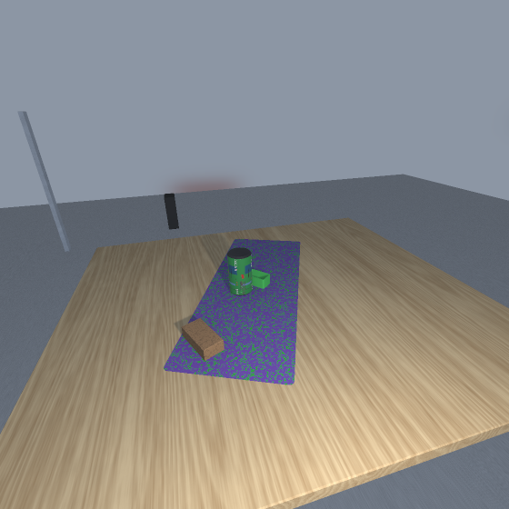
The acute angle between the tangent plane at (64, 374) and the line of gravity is 90°.
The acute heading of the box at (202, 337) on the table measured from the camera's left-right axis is 50°.
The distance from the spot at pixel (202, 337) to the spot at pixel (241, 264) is 222mm.
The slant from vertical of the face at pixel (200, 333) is 90°.
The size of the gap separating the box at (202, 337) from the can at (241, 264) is 150mm.
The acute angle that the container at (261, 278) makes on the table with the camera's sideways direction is 33°.
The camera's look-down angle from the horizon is 26°.
